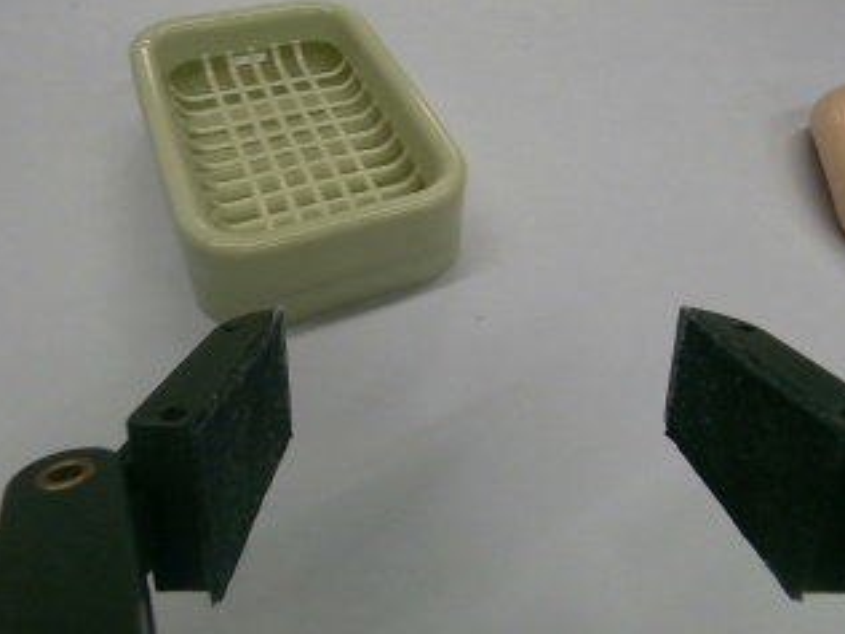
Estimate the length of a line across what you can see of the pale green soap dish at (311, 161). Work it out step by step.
Real size ≈ 8.3 cm
Edges: (167, 188), (432, 112)
Size in the image = √((432 − 167)² + (188 − 112)²) = 276 px
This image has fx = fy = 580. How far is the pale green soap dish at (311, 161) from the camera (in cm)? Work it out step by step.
Depth = focal length × real size / size in the image = 580 × 8.3 / 276 = 17.4 cm
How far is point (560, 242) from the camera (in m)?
0.20
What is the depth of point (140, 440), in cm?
6.6
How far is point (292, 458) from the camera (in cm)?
14.9
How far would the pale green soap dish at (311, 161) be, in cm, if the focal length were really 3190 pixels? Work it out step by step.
Depth = focal length × real size / size in the image = 3190 × 8.3 / 276 = 95.9 cm
